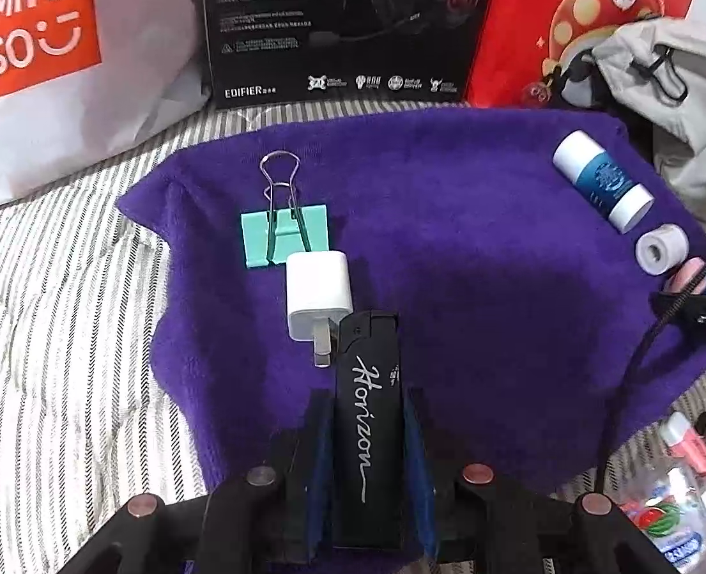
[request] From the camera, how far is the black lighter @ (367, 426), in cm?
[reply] It's roughly 11 cm from the lens.
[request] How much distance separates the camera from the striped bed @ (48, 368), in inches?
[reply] It's about 6 in away.
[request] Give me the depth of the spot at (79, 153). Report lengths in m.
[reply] About 0.21 m from the camera.
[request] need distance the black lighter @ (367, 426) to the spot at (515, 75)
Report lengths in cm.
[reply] About 30 cm, straight-line.
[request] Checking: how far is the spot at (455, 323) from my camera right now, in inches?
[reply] It's about 7 in away.
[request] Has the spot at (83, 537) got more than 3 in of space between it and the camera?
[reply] Yep.
